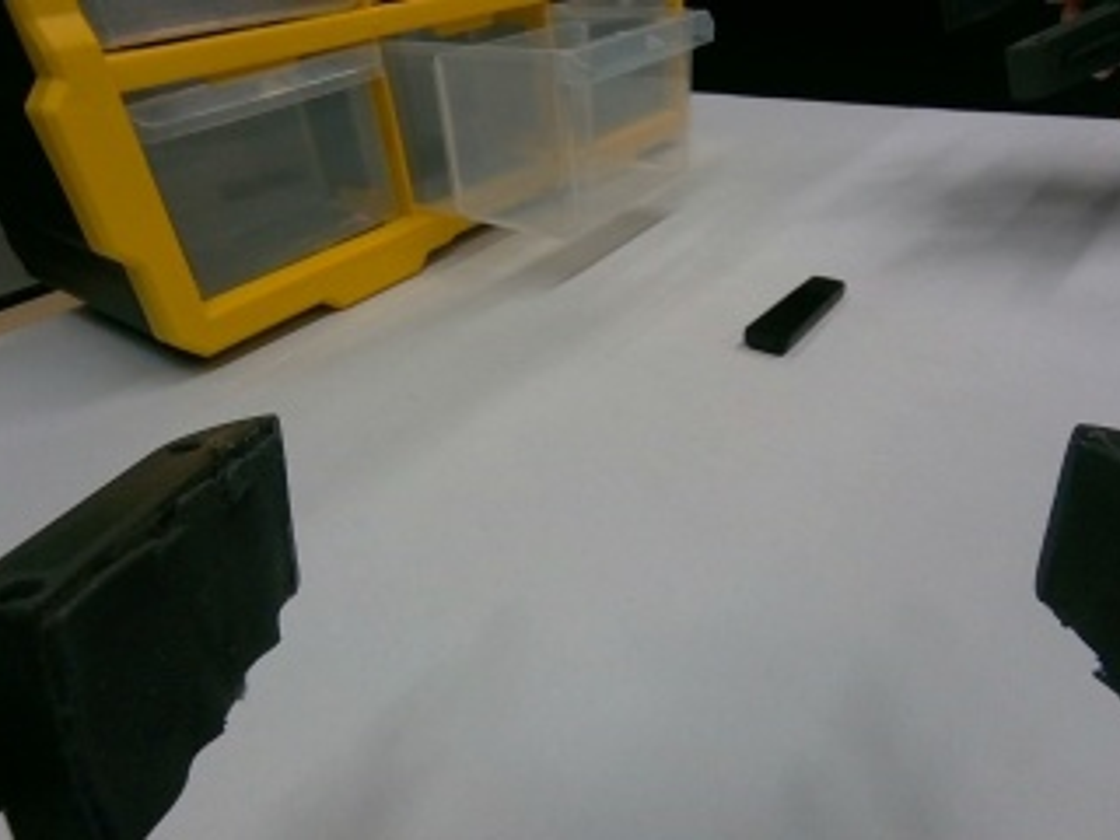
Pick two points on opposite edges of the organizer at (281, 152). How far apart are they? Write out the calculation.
Actual size ≈ 27.5 cm
Edges: (57, 178), (673, 178)
Size in the image = 673 - 57 = 616 px
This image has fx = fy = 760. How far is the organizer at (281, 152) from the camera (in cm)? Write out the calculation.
Distance from the camera = focal length · actual size / size in the image = 760 · 27.5 / 616 = 33.9 cm
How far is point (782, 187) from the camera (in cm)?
45.5
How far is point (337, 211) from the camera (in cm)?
35.7
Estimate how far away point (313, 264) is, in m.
0.345
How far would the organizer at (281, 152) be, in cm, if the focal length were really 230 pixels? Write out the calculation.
Distance from the camera = focal length · actual size / size in the image = 230 · 27.5 / 616 = 10.3 cm
